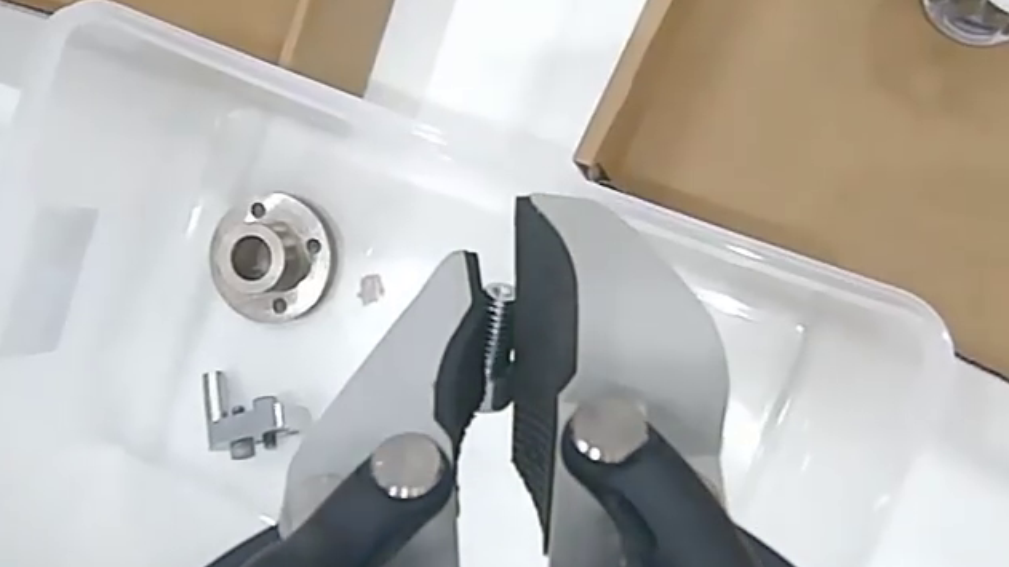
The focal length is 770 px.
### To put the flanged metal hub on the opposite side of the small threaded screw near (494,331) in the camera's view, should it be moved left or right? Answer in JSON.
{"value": "right"}

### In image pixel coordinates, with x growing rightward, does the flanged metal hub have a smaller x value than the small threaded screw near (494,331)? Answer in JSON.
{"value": "yes"}

